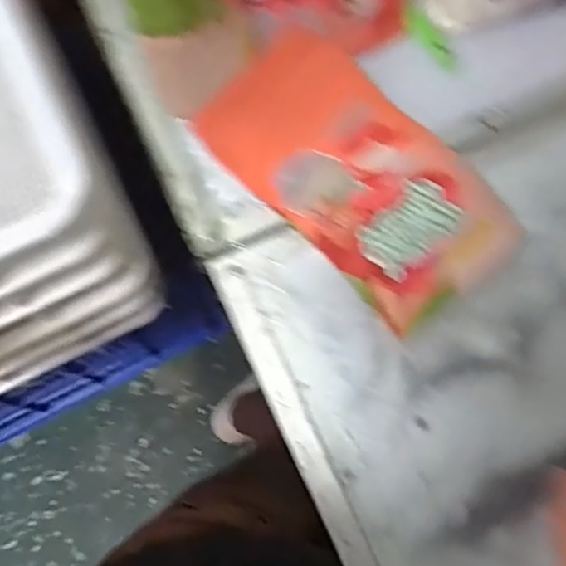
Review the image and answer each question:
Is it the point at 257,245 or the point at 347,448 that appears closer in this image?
the point at 347,448

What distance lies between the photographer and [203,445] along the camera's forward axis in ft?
3.79

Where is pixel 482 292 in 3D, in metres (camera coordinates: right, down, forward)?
(0.183, 0.009, 0.554)

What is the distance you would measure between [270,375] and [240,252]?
0.12 m

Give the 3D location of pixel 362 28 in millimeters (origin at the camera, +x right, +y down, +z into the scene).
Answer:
(82, -265, 627)

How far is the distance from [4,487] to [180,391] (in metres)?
0.37

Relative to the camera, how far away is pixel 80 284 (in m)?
0.57

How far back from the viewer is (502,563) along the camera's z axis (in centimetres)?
49.8

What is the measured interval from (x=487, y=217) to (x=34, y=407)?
87.4 cm

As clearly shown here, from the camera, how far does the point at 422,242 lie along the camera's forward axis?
55.7 cm

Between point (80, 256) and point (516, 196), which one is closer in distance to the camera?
point (80, 256)

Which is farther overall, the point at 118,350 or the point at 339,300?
the point at 118,350

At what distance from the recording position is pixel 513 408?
1.748ft

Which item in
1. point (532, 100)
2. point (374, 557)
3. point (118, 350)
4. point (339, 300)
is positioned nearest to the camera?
point (374, 557)

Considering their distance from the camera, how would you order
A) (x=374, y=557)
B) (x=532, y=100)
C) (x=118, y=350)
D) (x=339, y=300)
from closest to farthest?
(x=374, y=557) < (x=339, y=300) < (x=532, y=100) < (x=118, y=350)

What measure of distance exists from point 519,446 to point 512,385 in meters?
0.05

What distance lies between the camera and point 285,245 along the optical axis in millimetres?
590

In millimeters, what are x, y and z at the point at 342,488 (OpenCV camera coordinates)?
(51, 177, 520)

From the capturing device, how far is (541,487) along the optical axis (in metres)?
0.50

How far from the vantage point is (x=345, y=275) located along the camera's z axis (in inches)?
22.09

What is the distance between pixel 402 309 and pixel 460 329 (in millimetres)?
57

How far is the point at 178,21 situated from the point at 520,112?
1.167ft

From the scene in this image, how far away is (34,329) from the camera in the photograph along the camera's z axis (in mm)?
624
